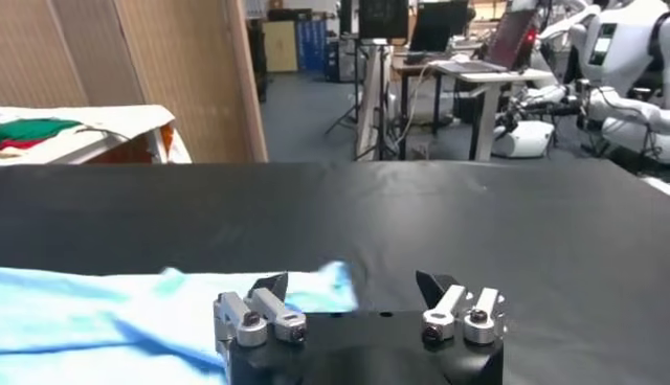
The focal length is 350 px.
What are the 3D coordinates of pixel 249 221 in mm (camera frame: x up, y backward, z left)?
(-31, -474, 120)

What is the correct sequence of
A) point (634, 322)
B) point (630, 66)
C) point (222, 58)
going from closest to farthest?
point (634, 322) < point (630, 66) < point (222, 58)

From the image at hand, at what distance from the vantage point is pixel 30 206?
0.55 metres

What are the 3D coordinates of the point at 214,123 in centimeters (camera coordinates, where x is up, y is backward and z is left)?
(42.7, -196.9, 70.5)

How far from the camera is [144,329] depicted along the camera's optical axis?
289 mm

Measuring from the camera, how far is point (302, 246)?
0.42 meters

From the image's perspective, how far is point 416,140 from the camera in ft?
10.47

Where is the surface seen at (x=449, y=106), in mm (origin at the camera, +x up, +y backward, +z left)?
(1055, -3927, -1284)

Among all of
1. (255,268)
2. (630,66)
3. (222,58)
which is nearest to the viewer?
(255,268)

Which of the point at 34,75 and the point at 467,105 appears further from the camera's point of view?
the point at 467,105

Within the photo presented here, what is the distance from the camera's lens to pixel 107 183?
61.3 centimetres

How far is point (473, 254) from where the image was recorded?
1.262 ft

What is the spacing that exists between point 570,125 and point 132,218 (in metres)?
3.80

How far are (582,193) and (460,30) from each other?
11.462 feet

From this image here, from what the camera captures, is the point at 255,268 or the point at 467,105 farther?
the point at 467,105

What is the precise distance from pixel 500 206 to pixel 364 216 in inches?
7.43

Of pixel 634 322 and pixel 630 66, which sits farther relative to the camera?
pixel 630 66

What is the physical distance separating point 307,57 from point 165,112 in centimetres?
572.5

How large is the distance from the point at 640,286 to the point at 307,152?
9.248 feet

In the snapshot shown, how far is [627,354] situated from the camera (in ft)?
0.88

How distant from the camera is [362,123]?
2.70 meters

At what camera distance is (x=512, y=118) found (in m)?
1.77

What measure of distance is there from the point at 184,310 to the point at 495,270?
12.21 inches
